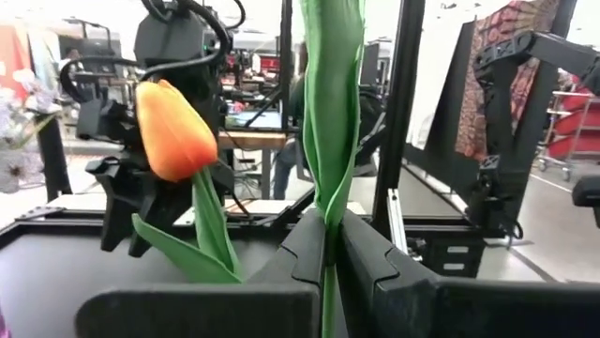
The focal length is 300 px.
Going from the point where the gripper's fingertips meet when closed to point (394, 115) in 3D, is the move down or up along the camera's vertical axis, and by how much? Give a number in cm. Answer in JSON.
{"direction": "up", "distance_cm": 12.7}

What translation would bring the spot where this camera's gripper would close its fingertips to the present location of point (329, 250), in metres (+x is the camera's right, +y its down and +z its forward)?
(-0.002, 0.005, -0.017)

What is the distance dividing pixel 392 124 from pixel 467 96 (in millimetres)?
2777

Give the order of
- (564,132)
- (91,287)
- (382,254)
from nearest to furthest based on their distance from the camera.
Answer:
(382,254), (91,287), (564,132)

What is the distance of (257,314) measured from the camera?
0.116 feet

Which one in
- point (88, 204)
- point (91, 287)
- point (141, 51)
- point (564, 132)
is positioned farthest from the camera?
point (564, 132)

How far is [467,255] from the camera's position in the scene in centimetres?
67.3

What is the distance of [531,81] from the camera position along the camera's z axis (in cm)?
223.1

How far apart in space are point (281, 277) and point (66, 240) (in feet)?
2.230

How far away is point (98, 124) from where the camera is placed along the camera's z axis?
0.862ft

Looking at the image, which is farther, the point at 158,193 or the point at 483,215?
the point at 483,215

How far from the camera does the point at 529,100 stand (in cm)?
225.5

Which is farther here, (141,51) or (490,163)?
(490,163)

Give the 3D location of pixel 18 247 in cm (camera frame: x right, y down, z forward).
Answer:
(-50.9, 13.6, 53.9)

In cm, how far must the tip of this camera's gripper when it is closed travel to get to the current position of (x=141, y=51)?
24.8

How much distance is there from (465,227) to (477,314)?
73.5cm

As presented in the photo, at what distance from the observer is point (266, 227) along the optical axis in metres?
0.629

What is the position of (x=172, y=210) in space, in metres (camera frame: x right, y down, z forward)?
(-0.127, 0.038, 0.295)

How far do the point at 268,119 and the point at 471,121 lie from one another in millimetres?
1960

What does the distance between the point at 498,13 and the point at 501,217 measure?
100.52 inches

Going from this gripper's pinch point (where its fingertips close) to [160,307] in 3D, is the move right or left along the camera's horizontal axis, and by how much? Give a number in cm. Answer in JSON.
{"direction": "left", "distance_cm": 2.7}

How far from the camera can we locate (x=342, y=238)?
0.084 m

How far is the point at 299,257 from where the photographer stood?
6.9cm

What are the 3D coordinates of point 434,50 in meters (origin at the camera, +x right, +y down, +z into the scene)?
(1.514, -1.385, 3.448)

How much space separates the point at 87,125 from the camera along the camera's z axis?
26.4 cm

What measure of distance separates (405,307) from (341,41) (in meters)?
0.071

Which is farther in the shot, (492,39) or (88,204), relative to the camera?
(492,39)
